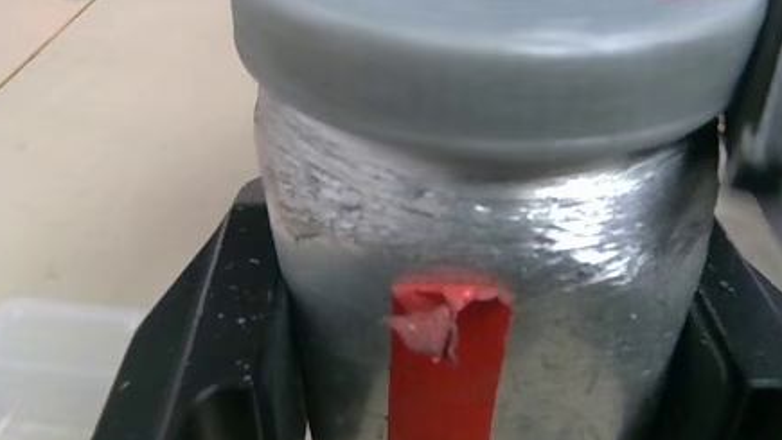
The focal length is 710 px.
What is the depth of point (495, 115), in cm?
5.0
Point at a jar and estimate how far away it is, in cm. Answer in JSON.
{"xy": [432, 87], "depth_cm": 5.1}
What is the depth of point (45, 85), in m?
0.382
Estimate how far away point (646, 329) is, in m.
0.062
